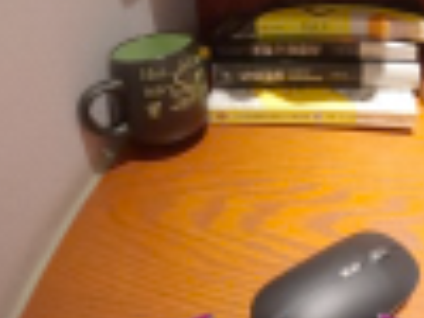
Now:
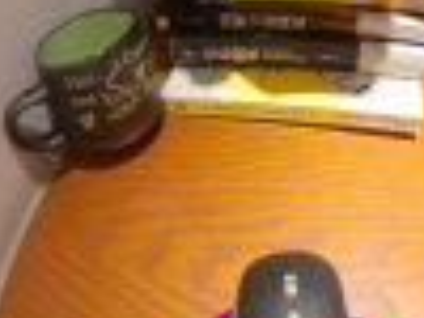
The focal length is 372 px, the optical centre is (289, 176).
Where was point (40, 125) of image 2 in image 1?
[101, 120]
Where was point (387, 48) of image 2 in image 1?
[384, 67]
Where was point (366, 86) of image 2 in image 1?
[370, 95]
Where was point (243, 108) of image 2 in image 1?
[274, 115]
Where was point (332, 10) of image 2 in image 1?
[339, 40]
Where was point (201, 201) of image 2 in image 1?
[246, 177]
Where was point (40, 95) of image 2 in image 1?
[114, 86]
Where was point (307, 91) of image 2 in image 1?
[324, 100]
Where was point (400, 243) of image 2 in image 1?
[411, 197]
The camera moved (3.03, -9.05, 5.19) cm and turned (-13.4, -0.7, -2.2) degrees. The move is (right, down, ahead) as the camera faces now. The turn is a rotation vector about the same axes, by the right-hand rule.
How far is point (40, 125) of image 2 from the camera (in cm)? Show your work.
Match in image 1: (101, 120)
Lens distortion: too large to triangulate
Depth by eye ≈ 24.7 cm
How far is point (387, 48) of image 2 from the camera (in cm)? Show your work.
Match in image 1: (384, 67)
Lens distortion: too large to triangulate
Depth by eye ≈ 27.6 cm
